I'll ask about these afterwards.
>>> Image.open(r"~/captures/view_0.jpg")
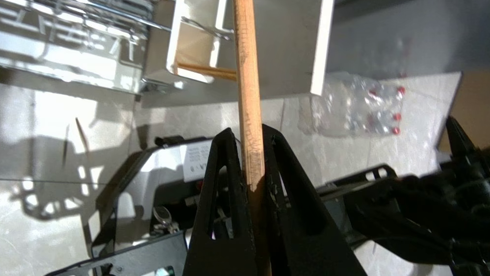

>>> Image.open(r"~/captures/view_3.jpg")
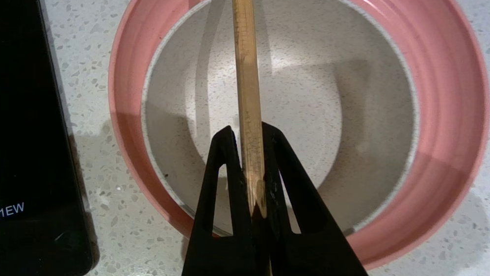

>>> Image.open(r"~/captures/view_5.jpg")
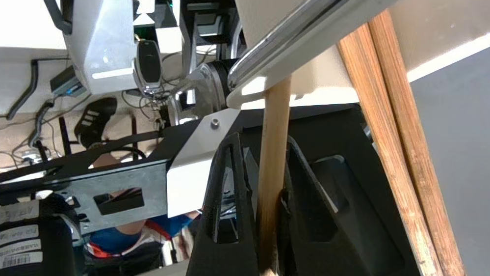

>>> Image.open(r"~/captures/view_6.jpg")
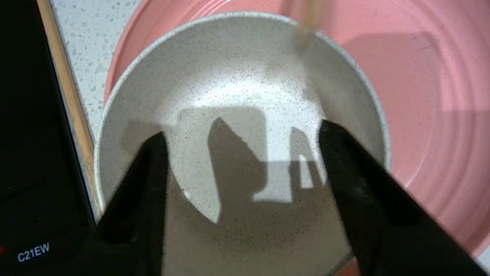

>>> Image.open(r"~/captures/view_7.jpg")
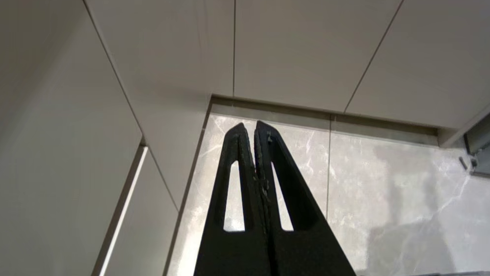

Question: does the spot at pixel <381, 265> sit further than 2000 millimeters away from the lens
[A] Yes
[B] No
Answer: [B] No

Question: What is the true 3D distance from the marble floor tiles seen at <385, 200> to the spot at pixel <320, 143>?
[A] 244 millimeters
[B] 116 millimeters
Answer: [A] 244 millimeters

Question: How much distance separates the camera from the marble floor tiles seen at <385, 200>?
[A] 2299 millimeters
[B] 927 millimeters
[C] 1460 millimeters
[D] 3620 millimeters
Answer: [B] 927 millimeters

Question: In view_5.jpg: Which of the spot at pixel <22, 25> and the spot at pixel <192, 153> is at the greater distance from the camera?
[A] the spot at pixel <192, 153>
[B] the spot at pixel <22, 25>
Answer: [B] the spot at pixel <22, 25>

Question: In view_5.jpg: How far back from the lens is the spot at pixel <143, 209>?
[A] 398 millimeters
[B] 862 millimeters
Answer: [A] 398 millimeters

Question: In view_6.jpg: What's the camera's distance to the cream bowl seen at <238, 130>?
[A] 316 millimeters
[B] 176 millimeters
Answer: [B] 176 millimeters

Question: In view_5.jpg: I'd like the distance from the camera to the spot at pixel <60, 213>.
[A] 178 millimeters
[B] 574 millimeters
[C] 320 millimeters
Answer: [C] 320 millimeters

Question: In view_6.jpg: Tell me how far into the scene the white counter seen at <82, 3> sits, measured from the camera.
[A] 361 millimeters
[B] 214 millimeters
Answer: [B] 214 millimeters

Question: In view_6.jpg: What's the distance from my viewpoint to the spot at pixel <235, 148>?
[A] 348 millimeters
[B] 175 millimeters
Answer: [B] 175 millimeters

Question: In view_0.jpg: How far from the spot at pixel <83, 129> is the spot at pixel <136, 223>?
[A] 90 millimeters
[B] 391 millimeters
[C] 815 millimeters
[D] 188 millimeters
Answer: [B] 391 millimeters

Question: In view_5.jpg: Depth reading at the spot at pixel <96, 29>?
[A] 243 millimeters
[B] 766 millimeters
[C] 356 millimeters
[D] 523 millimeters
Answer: [D] 523 millimeters

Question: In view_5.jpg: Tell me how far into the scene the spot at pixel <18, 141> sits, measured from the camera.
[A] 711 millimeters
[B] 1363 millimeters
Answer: [B] 1363 millimeters

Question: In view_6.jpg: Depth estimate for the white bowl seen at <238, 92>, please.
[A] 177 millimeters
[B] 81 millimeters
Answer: [A] 177 millimeters

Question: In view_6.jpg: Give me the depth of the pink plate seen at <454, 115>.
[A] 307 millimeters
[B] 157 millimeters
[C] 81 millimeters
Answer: [B] 157 millimeters

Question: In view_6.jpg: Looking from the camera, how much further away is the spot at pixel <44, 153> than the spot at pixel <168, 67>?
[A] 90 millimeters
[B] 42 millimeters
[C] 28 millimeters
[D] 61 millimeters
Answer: [B] 42 millimeters

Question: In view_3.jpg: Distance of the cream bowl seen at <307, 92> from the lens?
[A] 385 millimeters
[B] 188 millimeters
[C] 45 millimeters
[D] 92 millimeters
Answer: [B] 188 millimeters

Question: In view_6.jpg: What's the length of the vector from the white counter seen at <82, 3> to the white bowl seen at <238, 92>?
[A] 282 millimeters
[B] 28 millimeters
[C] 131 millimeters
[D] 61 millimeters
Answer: [C] 131 millimeters

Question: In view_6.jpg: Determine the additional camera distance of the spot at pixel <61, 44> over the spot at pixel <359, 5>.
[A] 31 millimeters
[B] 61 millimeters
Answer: [A] 31 millimeters

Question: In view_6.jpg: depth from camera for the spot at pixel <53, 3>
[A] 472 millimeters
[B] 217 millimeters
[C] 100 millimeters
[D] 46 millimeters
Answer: [B] 217 millimeters

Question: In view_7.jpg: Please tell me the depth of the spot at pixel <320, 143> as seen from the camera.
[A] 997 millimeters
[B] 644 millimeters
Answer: [A] 997 millimeters

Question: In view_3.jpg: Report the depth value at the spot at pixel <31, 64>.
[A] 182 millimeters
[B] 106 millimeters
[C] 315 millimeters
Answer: [A] 182 millimeters

